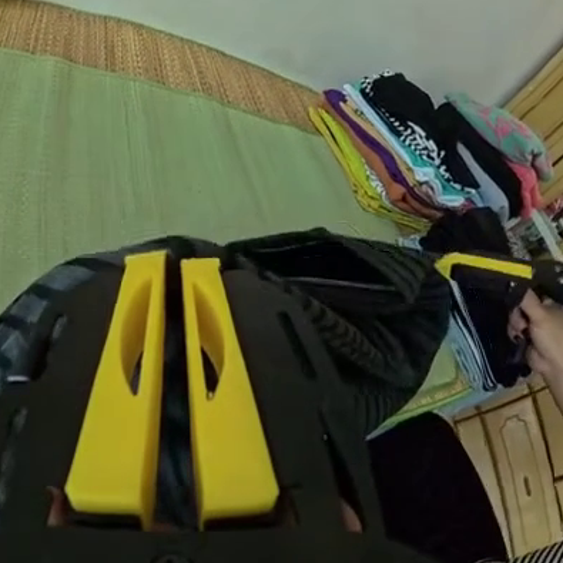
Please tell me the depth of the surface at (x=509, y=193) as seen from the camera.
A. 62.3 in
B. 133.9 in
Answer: A
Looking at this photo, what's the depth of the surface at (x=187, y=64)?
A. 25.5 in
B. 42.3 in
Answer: B
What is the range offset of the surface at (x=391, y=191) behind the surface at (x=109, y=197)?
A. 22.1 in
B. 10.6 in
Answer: A
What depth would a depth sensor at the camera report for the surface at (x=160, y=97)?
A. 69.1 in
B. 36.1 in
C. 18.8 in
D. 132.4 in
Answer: B
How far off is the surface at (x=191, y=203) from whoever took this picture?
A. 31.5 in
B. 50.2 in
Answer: A
